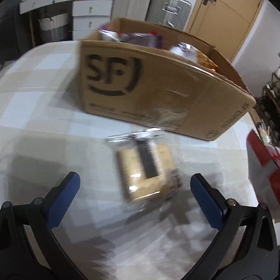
**Question:** Depth to the checked tablecloth near column 31, row 107, please. [cm]
**Answer:** 18.9

**Question:** What is the distance between the camera and the spot at column 126, row 188 in cm?
**Answer:** 17.2

**Question:** Which is nearer to the camera, would you say: the spot at column 108, row 199 or the spot at column 222, row 188?
**Answer:** spot at column 108, row 199

**Question:** How far away does the spot at column 131, row 173 sit from the point where this was shot in cm?
**Answer:** 15.4

**Question:** The spot at column 82, row 32 further away than the spot at column 210, row 79?
**Answer:** yes

